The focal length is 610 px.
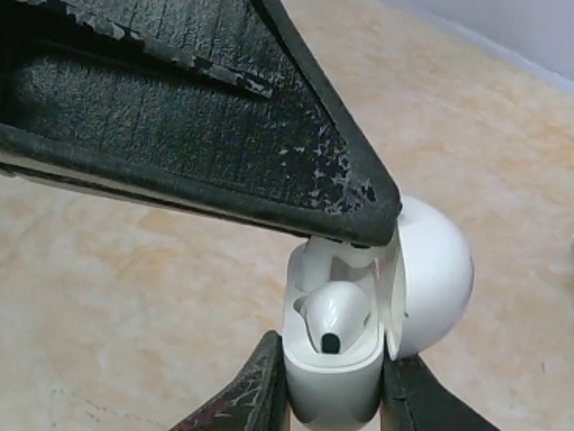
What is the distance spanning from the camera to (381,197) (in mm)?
119

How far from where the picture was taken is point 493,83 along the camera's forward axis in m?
0.653

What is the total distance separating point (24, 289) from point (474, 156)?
0.371m

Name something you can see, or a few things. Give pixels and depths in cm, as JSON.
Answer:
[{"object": "white charging case", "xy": [331, 395], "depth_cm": 11.4}]

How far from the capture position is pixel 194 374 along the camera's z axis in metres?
0.346

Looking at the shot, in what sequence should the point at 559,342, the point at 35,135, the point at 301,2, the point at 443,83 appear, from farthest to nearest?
1. the point at 301,2
2. the point at 443,83
3. the point at 559,342
4. the point at 35,135

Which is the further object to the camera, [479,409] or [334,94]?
[479,409]

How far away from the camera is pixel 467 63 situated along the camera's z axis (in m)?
0.689

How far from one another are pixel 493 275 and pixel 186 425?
0.361m

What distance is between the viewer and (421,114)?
590 millimetres

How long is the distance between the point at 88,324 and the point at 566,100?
0.525 metres

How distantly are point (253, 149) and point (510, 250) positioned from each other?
0.368m

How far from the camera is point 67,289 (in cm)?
39.6

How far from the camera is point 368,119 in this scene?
1.900 ft

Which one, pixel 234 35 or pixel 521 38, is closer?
pixel 234 35

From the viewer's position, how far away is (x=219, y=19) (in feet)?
0.367

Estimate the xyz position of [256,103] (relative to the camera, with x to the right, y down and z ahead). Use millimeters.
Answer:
(-5, -20, 113)

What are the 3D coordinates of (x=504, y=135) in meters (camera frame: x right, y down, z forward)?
(0.207, -0.077, 0.567)
